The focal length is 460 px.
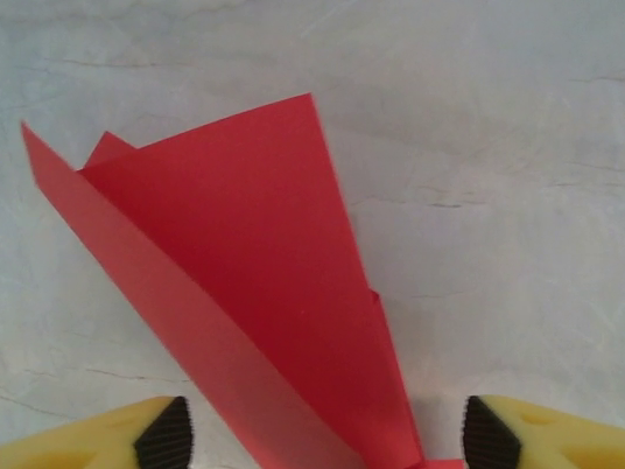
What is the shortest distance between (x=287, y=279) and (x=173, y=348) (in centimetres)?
3.9

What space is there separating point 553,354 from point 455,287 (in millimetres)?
36

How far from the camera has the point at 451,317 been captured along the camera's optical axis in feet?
0.44

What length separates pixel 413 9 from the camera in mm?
136

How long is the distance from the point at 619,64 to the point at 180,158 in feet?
0.44

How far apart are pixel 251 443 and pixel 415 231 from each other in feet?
0.25

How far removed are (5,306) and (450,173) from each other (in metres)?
0.14

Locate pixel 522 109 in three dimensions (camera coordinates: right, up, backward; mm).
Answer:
(63, 37, -135)

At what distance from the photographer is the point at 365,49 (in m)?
0.14

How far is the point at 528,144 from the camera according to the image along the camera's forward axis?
13.5cm

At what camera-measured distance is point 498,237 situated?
0.441 feet

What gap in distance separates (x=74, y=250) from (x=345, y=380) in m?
0.09

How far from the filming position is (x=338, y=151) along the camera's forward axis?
5.30 inches

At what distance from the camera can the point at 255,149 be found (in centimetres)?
13.1

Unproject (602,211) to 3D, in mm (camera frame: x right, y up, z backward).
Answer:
(87, 7, -135)

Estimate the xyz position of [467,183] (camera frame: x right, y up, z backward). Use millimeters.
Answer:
(46, 15, -135)

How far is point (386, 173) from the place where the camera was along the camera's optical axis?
0.442ft

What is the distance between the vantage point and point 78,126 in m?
0.14
